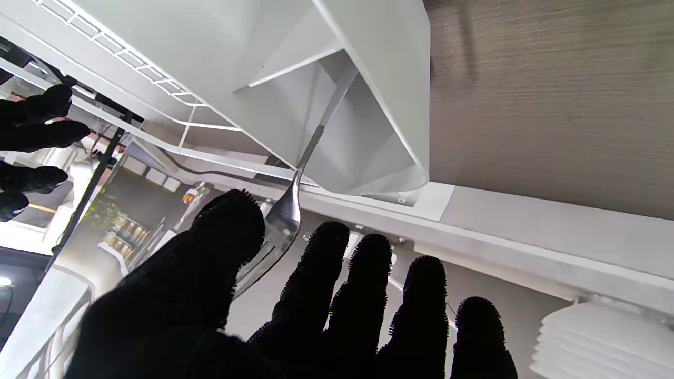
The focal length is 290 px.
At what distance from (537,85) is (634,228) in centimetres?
19.9

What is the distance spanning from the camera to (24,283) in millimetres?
3166

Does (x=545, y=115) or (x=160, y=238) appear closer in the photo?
(x=545, y=115)

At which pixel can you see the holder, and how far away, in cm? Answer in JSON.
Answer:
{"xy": [379, 78], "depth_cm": 8.0}

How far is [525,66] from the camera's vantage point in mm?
173

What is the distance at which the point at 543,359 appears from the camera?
9.63 inches

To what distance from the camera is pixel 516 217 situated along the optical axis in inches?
12.59

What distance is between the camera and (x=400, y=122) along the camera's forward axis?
0.299 feet

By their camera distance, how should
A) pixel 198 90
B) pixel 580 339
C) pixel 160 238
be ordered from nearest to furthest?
pixel 198 90 < pixel 580 339 < pixel 160 238

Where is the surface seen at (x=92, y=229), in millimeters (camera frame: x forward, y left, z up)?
(845, 701, -86)

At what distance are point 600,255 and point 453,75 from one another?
22.6cm

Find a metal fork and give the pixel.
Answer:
(286,213)

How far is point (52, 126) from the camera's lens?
242 mm

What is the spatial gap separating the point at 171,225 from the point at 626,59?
0.78 m

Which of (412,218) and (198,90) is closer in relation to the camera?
(198,90)

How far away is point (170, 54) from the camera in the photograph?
8.7 cm

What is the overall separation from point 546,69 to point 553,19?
0.04 meters

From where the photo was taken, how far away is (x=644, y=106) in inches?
6.43

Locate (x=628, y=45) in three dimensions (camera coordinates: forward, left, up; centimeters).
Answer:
(13.7, -14.6, 7.6)
